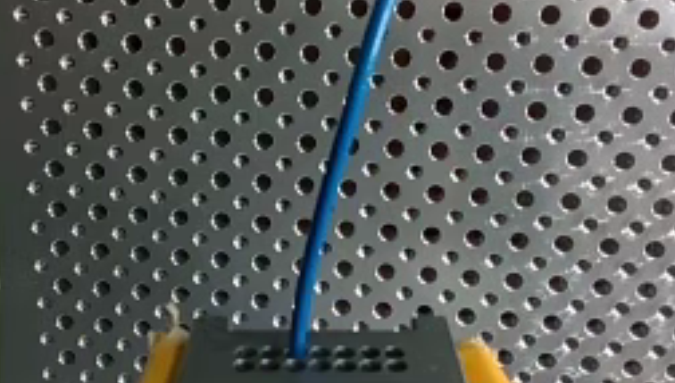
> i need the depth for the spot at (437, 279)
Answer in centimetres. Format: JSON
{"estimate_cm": 38.3}
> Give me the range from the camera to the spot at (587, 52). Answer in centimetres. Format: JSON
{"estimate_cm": 35.2}
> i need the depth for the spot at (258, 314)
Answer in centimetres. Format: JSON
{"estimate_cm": 39.5}
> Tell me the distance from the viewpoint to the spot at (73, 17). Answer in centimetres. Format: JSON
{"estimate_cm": 36.2}
